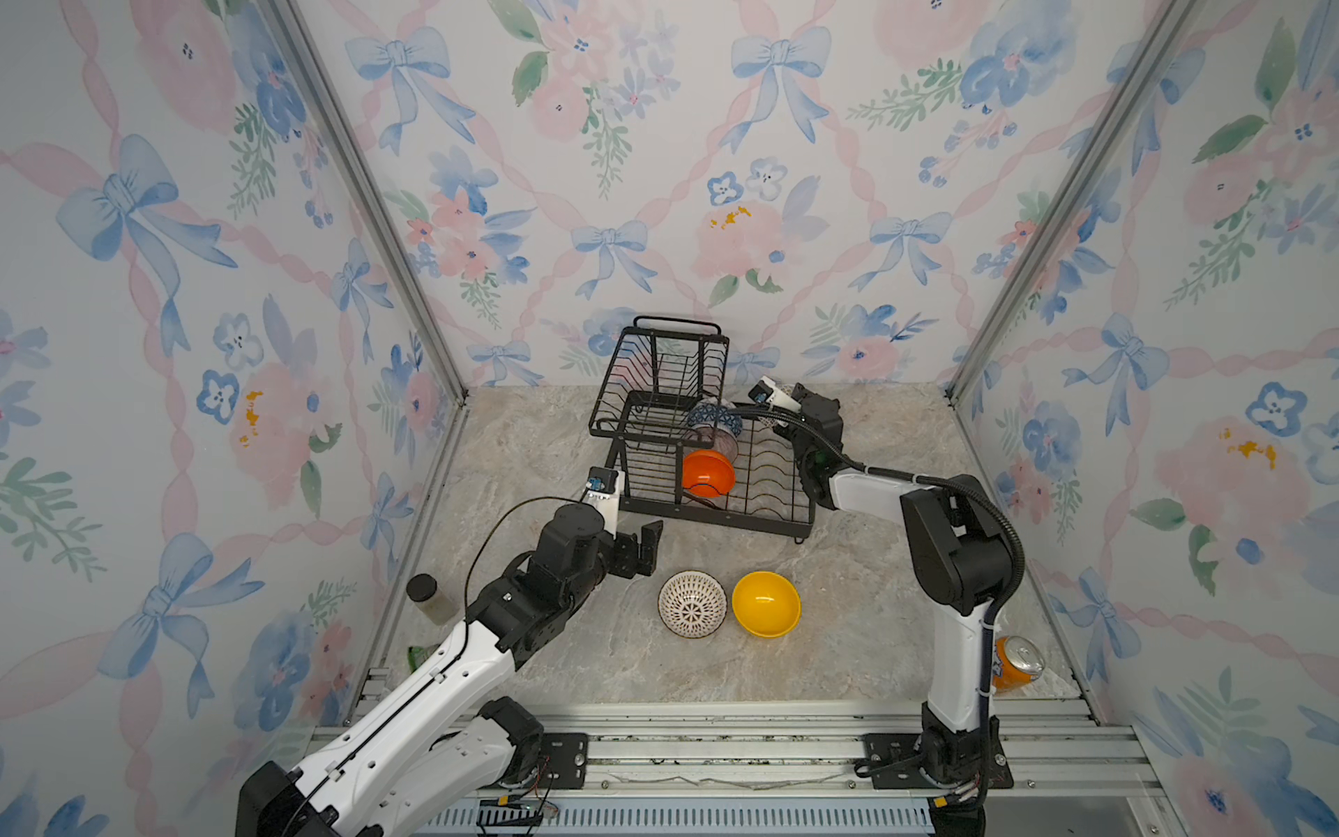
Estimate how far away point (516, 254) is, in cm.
100.0
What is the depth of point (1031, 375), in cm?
103.1
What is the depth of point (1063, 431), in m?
0.932
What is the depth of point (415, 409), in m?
1.087
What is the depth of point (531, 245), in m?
0.991
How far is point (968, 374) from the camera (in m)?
1.196
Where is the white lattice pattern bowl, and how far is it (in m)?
(691, 600), 0.897 m
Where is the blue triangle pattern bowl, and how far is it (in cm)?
(717, 411), 111.2 cm
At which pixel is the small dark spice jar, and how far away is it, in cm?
(421, 586), 81.6 cm
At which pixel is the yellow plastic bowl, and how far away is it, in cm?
(766, 605), 86.9 cm
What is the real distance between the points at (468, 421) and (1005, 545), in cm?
105.2
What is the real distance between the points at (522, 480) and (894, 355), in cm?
87.2
